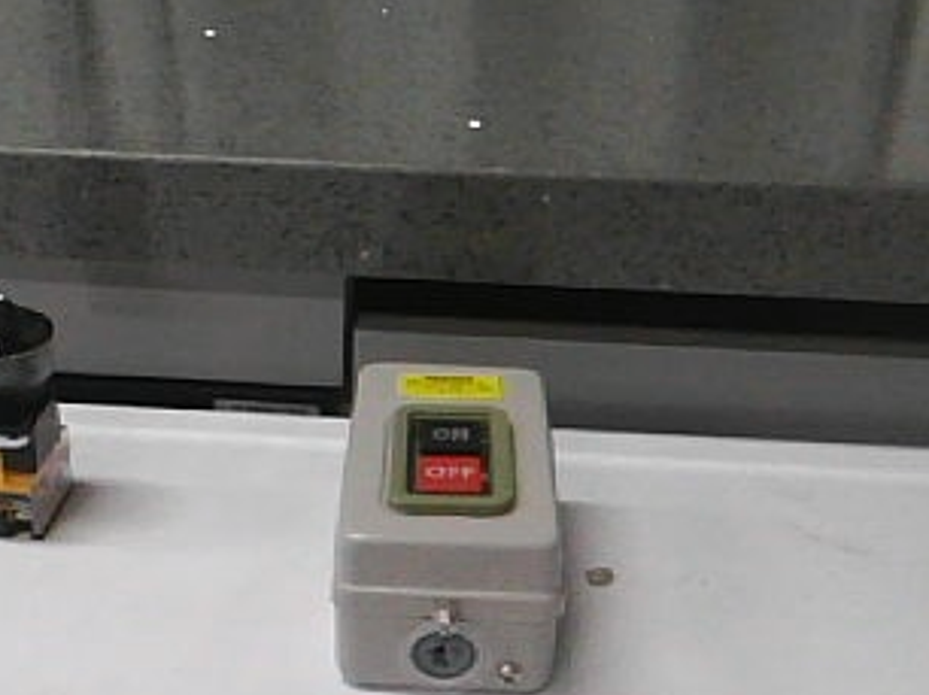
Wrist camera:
Based on the image, is the grey switch box at pixel (453, 523) more than 10 centimeters across? (Y/N)
N
What horizontal direction, left or right, takes the grey switch box at pixel (453, 523) to the black-capped switch at pixel (1, 423) in this picture?
left
